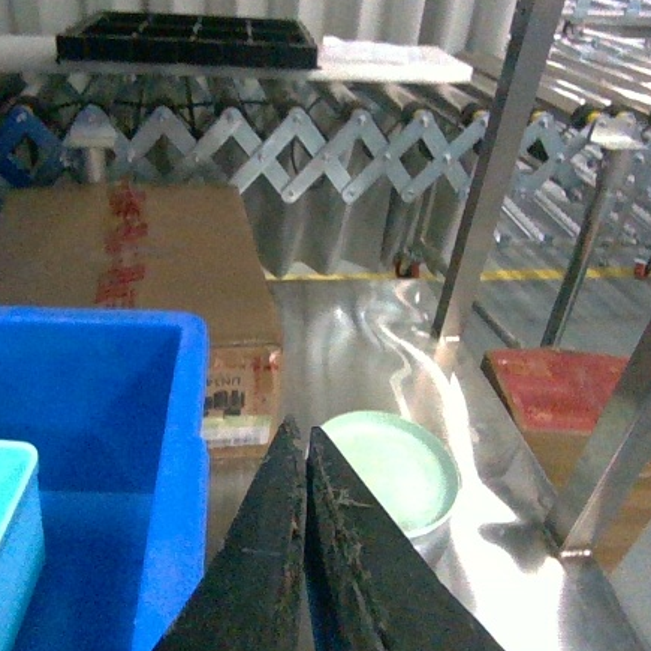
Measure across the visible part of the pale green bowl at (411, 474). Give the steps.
Actual span ≈ 18.0 cm
Edge pixels: (361, 410), (447, 520)
Span in pixels = √((447 − 361)² + (520 − 410)²) = 140 px
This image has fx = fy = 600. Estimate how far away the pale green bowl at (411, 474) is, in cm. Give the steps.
Distance from the camera = focal length × actual span / span in pixels = 600 × 18.0 / 140 = 77.1 cm
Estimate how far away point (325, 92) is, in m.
1.105
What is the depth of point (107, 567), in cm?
42.7
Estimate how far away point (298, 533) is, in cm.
7.6
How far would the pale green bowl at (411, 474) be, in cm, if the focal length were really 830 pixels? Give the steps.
Distance from the camera = focal length × actual span / span in pixels = 830 × 18.0 / 140 = 106.7 cm
